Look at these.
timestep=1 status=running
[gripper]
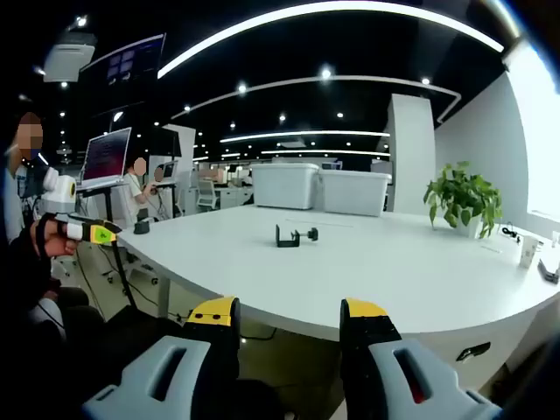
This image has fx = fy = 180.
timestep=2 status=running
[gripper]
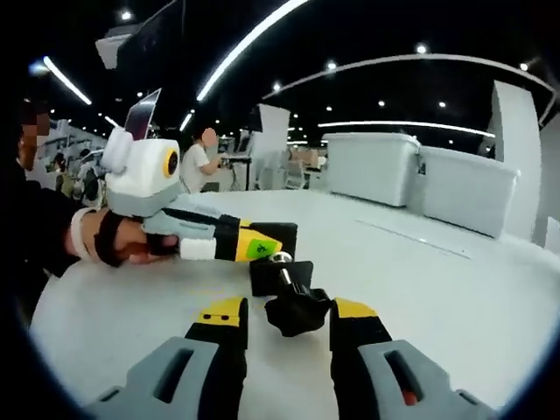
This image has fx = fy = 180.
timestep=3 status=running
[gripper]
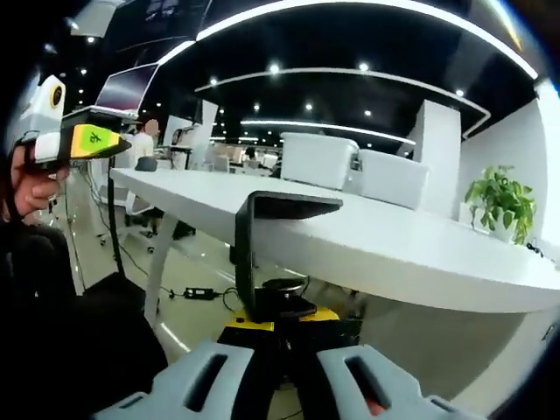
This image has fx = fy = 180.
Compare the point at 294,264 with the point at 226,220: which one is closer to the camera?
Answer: The point at 294,264.
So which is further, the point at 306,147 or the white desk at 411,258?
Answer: The point at 306,147.
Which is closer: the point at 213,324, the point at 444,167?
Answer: The point at 213,324.
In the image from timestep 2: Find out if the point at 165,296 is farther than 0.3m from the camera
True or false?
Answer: False.
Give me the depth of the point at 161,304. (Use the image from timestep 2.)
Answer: 0.11m.
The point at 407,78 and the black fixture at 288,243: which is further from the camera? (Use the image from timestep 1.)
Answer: The point at 407,78.
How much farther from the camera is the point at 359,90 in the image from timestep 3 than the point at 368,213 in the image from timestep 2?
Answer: 2.45m.
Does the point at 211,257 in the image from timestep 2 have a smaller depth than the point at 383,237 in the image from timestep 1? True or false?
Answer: True.
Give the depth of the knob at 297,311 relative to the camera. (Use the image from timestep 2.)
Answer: 0.09m.
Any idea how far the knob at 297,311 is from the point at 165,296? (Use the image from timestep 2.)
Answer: 0.12m.
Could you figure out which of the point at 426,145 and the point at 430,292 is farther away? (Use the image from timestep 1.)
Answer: The point at 426,145.
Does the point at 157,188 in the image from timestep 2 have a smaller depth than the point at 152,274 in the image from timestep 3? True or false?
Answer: True.
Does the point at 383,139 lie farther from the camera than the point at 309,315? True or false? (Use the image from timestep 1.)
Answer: True.
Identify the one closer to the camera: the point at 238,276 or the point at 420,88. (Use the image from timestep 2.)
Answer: The point at 238,276.
